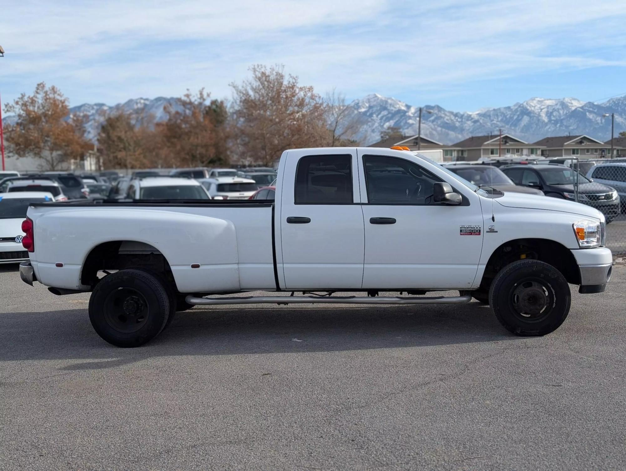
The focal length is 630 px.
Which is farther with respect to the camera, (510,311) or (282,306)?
(282,306)

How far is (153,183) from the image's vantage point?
1513 centimetres

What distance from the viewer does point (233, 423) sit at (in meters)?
4.53

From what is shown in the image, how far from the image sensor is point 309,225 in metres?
6.40

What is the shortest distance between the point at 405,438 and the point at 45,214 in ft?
14.7

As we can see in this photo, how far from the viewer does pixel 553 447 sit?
4.04 metres

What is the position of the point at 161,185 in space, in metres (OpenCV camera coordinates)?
(-3.58, -1.18, 14.86)

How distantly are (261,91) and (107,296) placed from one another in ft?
132

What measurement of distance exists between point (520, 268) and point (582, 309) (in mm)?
1908

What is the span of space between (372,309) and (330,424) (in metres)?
3.66

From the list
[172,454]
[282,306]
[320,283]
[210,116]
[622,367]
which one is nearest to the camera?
[172,454]

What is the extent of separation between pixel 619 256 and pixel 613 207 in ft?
19.7

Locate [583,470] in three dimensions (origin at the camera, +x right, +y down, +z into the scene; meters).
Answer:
(1.60, 1.40, 3.75)

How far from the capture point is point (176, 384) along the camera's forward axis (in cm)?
537

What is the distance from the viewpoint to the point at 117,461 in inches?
157

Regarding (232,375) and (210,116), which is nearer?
(232,375)

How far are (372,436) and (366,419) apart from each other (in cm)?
29

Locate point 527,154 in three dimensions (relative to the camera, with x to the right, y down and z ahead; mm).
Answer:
(26454, -9923, 77688)

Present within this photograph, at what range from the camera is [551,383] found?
5180mm

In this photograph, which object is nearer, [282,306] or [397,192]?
[397,192]

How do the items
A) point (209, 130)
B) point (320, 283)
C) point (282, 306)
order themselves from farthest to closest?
point (209, 130), point (282, 306), point (320, 283)

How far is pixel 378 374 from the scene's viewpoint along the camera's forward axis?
5500 mm

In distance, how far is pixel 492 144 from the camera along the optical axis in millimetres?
79500
